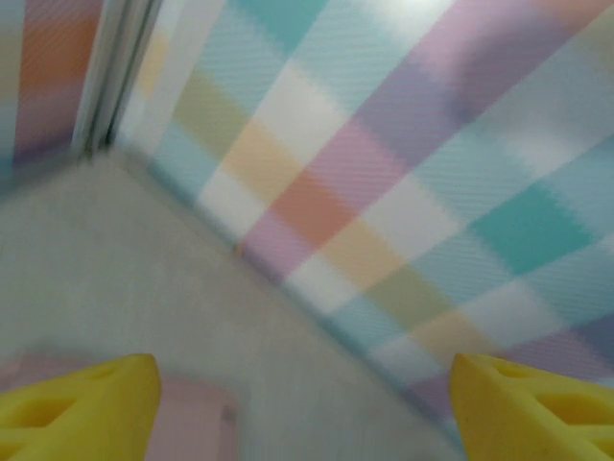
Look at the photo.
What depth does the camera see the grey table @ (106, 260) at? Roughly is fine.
432 millimetres
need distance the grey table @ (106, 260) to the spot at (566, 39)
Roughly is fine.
493 millimetres
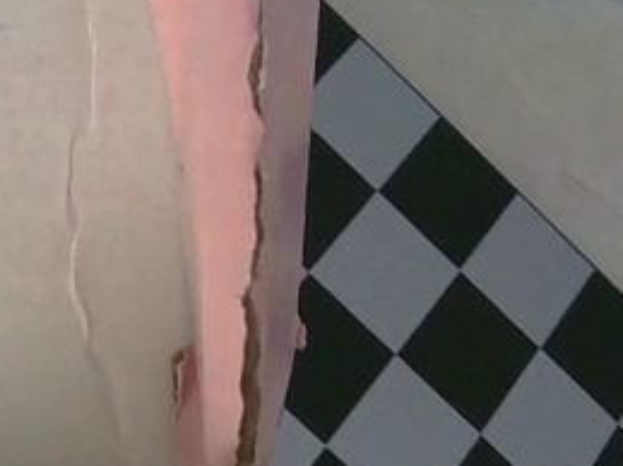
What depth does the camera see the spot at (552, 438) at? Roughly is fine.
329 millimetres
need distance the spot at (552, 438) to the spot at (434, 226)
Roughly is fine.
83 millimetres
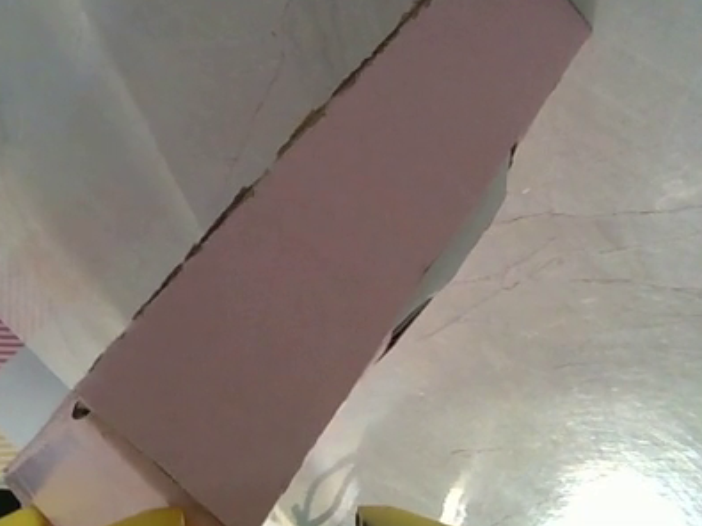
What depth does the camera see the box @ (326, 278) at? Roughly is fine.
106 millimetres
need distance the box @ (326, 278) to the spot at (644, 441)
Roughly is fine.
177 millimetres
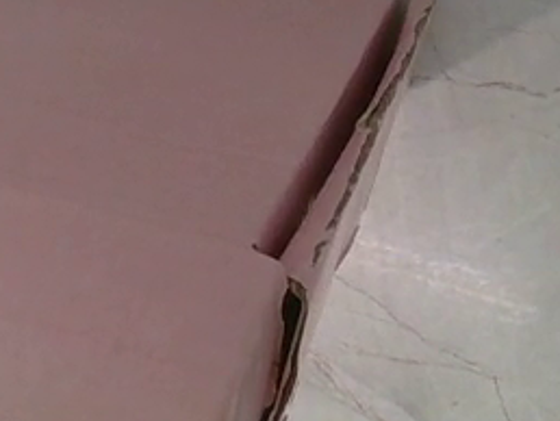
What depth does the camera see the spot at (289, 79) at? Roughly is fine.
147 millimetres
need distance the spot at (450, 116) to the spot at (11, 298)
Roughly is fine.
151 millimetres
